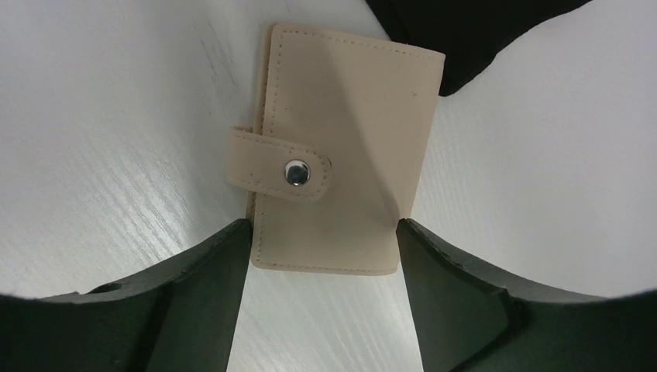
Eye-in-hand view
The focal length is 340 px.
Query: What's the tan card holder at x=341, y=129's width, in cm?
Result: ~8.1 cm
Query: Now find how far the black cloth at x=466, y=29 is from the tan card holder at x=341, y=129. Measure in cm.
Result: ~7.4 cm
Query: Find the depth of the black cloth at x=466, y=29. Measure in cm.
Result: ~14.7 cm
